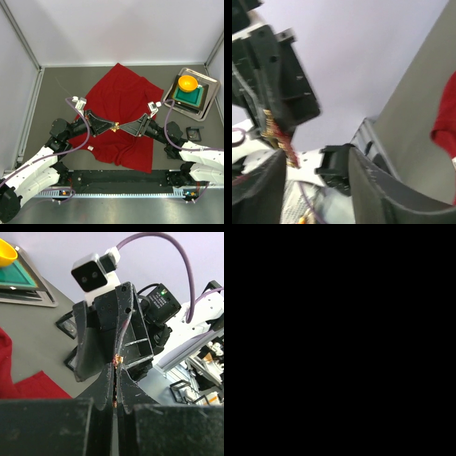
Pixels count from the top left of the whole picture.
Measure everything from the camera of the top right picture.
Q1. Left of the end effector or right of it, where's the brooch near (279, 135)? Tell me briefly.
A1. My answer: left.

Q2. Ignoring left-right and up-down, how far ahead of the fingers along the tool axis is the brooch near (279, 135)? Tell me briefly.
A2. 14 mm along the approach axis.

